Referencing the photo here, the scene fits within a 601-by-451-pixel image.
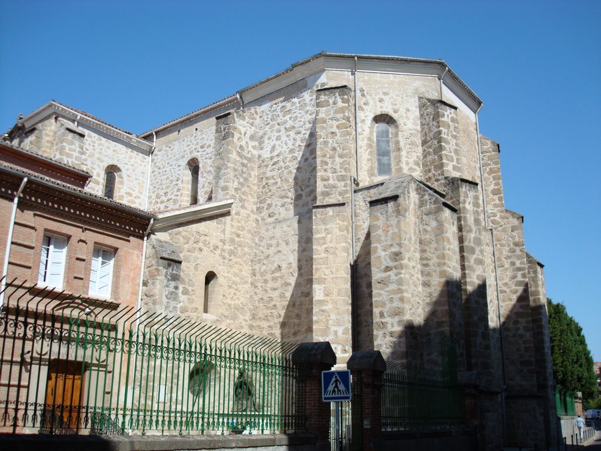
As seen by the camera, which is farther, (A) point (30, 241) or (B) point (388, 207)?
(B) point (388, 207)

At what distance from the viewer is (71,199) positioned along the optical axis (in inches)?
523

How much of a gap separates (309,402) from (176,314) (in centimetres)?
590

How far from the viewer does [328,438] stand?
32.1ft

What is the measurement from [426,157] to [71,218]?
35.8ft

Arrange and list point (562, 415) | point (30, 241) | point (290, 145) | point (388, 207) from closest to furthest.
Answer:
point (30, 241), point (388, 207), point (290, 145), point (562, 415)

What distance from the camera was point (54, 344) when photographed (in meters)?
11.6

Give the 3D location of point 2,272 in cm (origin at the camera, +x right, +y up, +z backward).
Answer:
(-589, -92, -1175)

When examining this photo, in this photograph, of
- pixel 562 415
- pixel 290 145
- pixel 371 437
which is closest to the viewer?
pixel 371 437

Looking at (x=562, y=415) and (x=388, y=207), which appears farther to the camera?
(x=562, y=415)

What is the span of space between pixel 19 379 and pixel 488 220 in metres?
18.0

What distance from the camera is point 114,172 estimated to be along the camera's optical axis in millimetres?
22875

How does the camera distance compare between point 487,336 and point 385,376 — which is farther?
point 487,336

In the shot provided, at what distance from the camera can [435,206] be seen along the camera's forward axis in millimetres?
16312

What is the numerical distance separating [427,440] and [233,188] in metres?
9.72

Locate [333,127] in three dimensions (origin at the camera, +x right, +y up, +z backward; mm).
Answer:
(981, 2892, -17609)

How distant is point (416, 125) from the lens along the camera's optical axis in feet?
63.4

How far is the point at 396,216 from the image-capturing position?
1562 centimetres

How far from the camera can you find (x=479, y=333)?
16.5 metres

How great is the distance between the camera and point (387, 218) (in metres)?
15.7

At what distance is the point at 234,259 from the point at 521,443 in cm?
1066

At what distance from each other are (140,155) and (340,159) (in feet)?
33.5

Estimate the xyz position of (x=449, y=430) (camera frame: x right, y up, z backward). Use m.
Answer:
(3.24, -4.47, -12.96)
